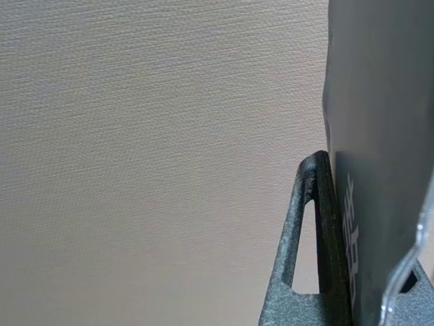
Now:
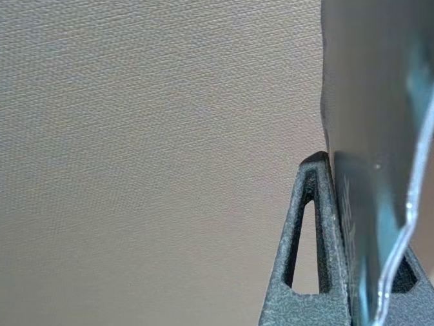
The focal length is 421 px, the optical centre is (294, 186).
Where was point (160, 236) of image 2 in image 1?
[269, 216]
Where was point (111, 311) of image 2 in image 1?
[201, 290]
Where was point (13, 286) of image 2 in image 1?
[121, 257]
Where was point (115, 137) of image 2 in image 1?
[262, 112]
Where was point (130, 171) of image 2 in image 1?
[264, 147]
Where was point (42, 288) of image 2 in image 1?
[146, 261]
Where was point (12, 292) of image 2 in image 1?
[118, 263]
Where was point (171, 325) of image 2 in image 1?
[249, 307]
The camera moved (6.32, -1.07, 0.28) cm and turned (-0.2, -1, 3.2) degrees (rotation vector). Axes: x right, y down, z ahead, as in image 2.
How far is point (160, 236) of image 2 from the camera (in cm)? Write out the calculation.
In image 1: (269, 216)
Lens distortion: small
Without the rotation = (269, 216) rotated by (0.2, 1, -3.2) degrees = (278, 216)
Disparity in x = 278 - 160 = 118 px
Pixels from centre = 278 - 294 = -16 px
Depth = (focal length × move right - pixels from centre × move ahead) / disparity = (421 × 6.32 - (-16) × 0.28) / 118 = (2660.72 - (-4.48)) / 118 = 2665.2 / 118 = 22.6 cm
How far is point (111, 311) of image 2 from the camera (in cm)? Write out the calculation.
In image 1: (201, 290)
Lens distortion: small
Without the rotation = (201, 290) rotated by (0.2, 1, -3.2) degrees = (215, 293)
Disparity in x = 215 - 111 = 104 px
Pixels from centre = 215 - 294 = -79 px
Depth = (focal length × move right - pixels from centre × move ahead) / disparity = (421 × 6.32 - (-79) × 0.28) / 104 = (2660.72 - (-22.12)) / 104 = 2682.84 / 104 = 25.8 cm
